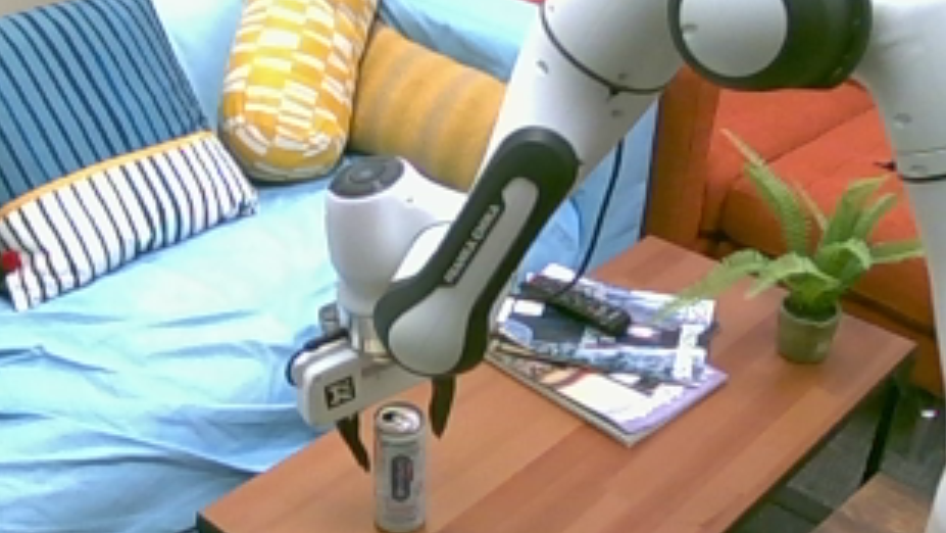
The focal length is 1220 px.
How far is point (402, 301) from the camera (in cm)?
98.8
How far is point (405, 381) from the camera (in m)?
1.212
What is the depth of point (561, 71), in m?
0.872
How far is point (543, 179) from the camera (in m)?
0.893
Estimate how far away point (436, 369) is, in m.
1.010
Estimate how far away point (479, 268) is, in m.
0.948
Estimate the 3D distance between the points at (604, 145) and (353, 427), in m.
0.443
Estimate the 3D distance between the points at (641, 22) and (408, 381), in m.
0.490
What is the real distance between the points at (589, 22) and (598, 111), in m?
0.069
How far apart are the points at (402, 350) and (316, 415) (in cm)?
20.2
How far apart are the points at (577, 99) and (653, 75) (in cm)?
5.6
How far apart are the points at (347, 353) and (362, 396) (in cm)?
5.8
